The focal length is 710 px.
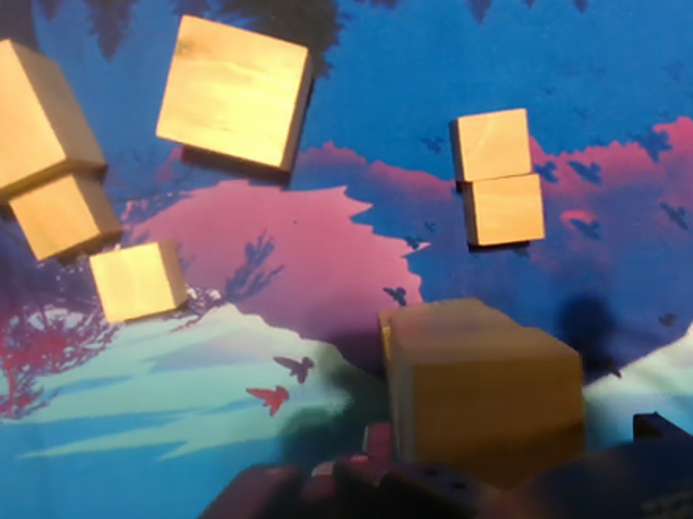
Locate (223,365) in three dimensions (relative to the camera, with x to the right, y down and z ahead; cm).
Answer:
(-5.9, 5.1, 34.9)

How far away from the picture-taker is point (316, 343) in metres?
0.349

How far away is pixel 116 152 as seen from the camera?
33.7 cm

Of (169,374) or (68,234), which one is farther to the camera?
(169,374)

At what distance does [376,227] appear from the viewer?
34.3cm

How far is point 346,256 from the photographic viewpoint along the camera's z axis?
1.130ft

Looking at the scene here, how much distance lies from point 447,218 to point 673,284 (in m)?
0.119

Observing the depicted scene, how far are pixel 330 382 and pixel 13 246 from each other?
16.0cm

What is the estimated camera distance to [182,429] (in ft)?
1.156

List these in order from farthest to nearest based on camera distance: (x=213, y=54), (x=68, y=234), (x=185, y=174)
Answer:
(x=185, y=174)
(x=68, y=234)
(x=213, y=54)

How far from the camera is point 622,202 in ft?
1.127

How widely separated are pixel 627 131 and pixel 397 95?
113 millimetres

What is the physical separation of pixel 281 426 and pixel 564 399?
7.23 inches

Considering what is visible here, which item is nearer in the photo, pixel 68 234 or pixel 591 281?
pixel 68 234

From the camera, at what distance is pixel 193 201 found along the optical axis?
34.1cm

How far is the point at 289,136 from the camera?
0.296 m

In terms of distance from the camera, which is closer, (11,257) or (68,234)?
(68,234)

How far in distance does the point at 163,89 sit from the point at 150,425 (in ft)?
0.524

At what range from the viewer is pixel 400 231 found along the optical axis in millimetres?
344

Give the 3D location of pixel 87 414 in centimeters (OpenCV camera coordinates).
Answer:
(-12.4, 7.4, 35.1)

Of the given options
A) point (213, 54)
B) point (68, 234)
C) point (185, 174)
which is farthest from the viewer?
point (185, 174)

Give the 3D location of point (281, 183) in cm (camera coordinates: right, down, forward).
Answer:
(-3.1, -3.6, 34.0)

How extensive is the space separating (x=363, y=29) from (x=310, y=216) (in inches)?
3.58
